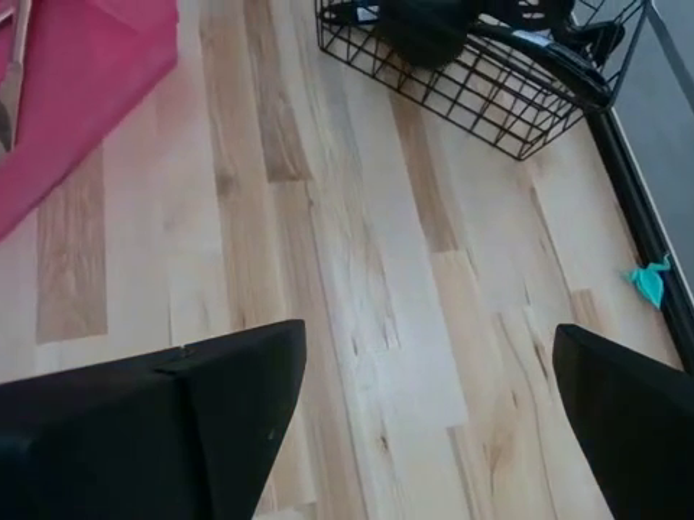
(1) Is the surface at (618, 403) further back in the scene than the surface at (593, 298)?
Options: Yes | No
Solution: No
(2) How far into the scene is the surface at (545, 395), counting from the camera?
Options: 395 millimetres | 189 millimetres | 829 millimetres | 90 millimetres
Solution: 395 millimetres
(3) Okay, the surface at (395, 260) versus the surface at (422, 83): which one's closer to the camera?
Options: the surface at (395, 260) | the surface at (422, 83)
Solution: the surface at (395, 260)
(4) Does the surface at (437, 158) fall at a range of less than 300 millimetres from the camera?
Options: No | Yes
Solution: No
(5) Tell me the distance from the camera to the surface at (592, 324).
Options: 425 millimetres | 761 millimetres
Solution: 425 millimetres
